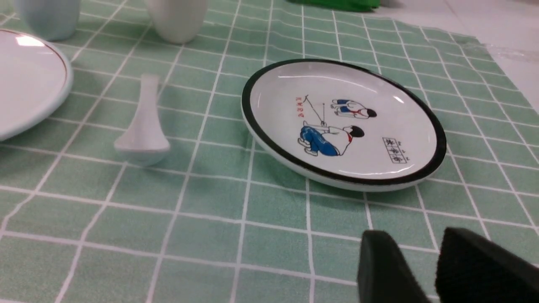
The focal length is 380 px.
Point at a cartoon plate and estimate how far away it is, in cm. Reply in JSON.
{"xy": [345, 126], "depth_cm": 37.0}
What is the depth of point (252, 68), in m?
0.431
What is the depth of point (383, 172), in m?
0.326
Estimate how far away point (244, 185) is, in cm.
29.9
